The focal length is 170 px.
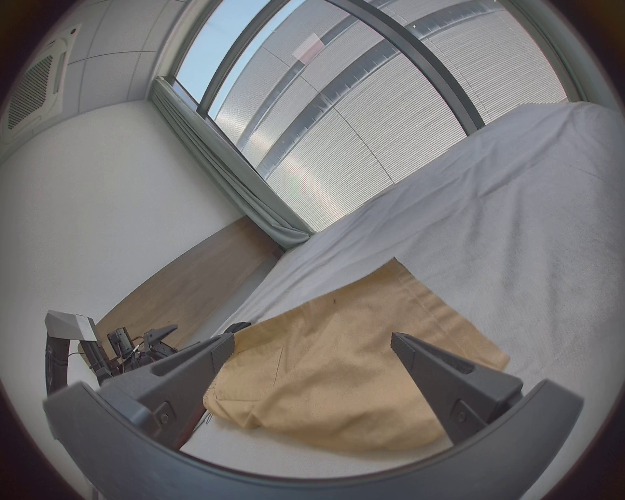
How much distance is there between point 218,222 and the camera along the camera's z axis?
1175 millimetres

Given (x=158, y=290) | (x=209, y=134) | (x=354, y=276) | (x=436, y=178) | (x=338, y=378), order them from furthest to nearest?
(x=209, y=134)
(x=158, y=290)
(x=436, y=178)
(x=354, y=276)
(x=338, y=378)

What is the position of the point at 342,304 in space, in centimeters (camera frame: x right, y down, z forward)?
(5.6, 9.7, 29.3)

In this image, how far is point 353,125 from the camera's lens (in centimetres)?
86.3

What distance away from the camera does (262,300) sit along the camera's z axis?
0.700 meters

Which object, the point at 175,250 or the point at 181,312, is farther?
the point at 175,250

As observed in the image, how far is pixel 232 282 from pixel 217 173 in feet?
2.832

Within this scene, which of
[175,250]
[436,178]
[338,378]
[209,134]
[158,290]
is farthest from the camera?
[209,134]

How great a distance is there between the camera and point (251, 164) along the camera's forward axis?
123.9 cm

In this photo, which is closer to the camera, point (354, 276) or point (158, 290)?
point (354, 276)

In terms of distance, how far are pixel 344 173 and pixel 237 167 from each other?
77.7 centimetres

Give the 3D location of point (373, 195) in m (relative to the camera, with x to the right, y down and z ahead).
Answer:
(0.409, -0.362, 1.047)

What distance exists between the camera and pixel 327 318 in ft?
0.905

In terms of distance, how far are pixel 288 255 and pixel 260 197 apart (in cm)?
48.4

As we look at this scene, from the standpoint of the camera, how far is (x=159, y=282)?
73.1cm

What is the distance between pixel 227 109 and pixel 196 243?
1163 millimetres

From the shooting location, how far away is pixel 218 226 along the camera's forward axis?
116.2cm

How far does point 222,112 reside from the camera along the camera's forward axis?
1.114m

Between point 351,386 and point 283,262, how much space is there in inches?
39.34

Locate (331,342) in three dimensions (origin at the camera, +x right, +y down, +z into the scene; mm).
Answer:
(29, 130, 220)

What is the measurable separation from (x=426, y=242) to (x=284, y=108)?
1.248 metres

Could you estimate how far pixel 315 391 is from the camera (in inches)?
5.90
